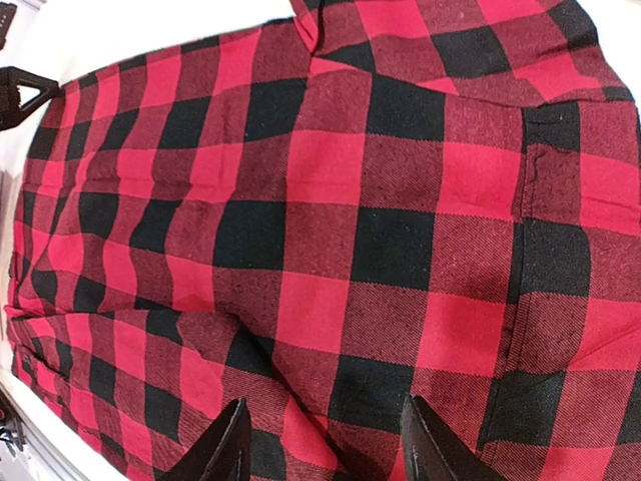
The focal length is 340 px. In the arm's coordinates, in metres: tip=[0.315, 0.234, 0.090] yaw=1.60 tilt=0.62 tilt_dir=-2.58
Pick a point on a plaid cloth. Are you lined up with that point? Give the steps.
Plaid cloth: pixel (324, 214)
Where the gripper would land, going straight down: (376, 356)
Gap right in the picture ≈ -0.026 m
Gap up in the picture ≈ 0.074 m
Picture right, in the arm's axes = (cos(yaw), sin(yaw)) = (cos(1.60), sin(1.60)) = (-0.029, 1.000)
Picture up, in the arm's axes = (-sin(yaw), cos(yaw)) = (-1.000, -0.029)
Move = gap right · picture right + gap up · picture up = -0.026 · (-0.029, 1.000) + 0.074 · (-1.000, -0.029) = (-0.073, -0.028) m
Goal = tip + move = (0.315, 0.234) + (-0.073, -0.028) = (0.242, 0.206) m
Length of the move = √((-0.073)² + (-0.028)²) = 0.078 m
Lined up (within 0.02 m)? 0.078 ≥ 0.02, so no
